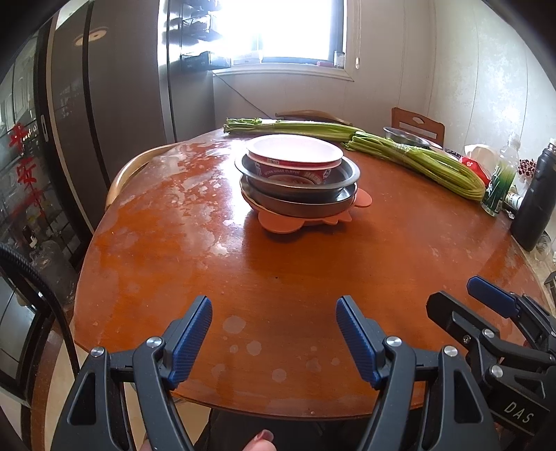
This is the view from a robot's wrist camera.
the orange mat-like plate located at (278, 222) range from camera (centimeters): 21.4
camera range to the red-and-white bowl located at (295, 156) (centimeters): 20.0
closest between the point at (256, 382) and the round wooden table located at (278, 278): point at (256, 382)
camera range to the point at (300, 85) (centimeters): 109.3
